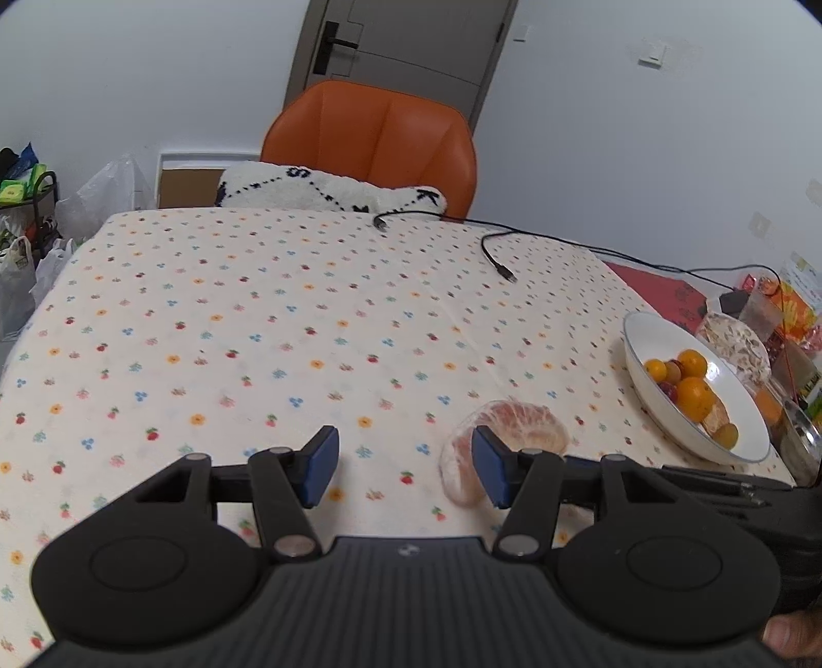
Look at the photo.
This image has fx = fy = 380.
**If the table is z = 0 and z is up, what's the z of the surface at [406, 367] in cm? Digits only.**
0.0

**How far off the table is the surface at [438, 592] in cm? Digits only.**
10.3

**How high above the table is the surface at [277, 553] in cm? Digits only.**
9.1

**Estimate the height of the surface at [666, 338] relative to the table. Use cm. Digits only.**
2.8

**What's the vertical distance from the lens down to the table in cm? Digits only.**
15.9

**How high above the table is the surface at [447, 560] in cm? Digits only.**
10.0

